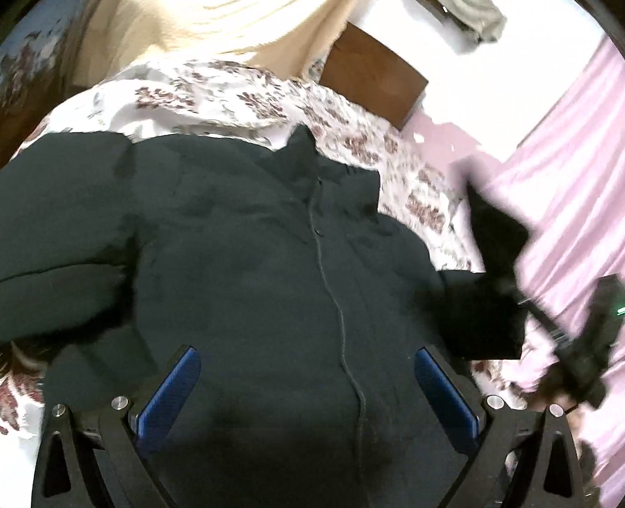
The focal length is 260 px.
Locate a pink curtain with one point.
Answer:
(583, 184)

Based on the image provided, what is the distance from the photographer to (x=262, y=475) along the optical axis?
0.13 m

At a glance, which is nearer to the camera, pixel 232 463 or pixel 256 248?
pixel 232 463

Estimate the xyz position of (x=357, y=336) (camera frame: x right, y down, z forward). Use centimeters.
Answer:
(5.0, 9.0, 26.9)

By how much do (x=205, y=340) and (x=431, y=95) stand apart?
78.82 inches

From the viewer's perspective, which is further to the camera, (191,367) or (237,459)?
(237,459)

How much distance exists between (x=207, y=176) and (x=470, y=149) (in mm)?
1413

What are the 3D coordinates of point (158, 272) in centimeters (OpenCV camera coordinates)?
(-12.3, 1.3, 17.8)

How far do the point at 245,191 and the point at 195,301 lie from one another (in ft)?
0.53

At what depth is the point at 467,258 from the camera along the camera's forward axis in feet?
2.21

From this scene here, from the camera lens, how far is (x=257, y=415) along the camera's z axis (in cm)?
16.1

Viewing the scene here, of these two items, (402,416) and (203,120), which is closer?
(402,416)

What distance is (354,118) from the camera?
1.20m

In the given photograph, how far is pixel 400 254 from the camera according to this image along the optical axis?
429 mm

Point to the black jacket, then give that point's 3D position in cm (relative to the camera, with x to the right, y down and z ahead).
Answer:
(237, 251), at (-7.4, -0.3, 24.7)

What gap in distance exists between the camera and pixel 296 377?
0.655 feet

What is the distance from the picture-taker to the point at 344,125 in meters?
1.03

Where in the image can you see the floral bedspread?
[212,92]

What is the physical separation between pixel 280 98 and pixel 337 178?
583 millimetres

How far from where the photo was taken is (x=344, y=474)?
15.4 cm
